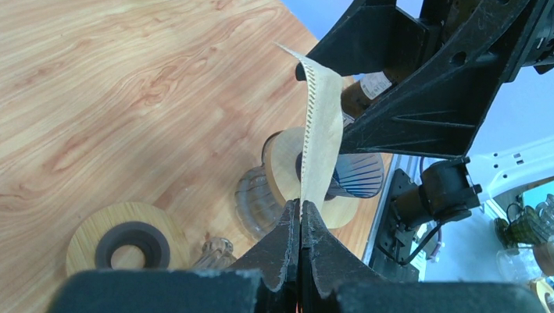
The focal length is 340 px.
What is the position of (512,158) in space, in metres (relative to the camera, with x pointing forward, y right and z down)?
(0.449, 0.332, 0.002)

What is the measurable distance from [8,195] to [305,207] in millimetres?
286

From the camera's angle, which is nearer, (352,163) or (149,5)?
(352,163)

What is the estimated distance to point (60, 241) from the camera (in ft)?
0.981

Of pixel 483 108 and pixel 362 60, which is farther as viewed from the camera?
pixel 362 60

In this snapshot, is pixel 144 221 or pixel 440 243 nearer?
pixel 144 221

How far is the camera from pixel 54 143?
33.5cm

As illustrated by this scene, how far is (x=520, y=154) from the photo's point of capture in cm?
44.5

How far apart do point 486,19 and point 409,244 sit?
0.470 metres

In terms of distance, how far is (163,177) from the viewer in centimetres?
38.0

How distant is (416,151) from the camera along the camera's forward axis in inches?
8.06

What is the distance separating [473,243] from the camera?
0.704m

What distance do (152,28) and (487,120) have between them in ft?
2.285

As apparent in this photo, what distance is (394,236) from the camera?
0.541 meters

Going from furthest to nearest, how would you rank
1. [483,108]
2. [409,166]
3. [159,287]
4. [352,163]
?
[409,166] > [352,163] > [483,108] > [159,287]

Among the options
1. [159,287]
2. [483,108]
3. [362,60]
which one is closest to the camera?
[159,287]

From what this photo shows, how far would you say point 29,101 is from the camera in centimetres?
34.0

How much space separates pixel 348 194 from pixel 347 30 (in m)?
0.140

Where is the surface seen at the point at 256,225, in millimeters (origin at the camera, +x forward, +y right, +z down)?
(389, -23, 79)

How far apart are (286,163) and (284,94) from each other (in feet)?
0.824

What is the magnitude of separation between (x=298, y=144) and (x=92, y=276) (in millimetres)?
334

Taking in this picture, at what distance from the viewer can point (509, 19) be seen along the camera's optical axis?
14.7cm

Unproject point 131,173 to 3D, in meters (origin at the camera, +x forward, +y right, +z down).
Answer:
(0.361, -0.150, 0.018)
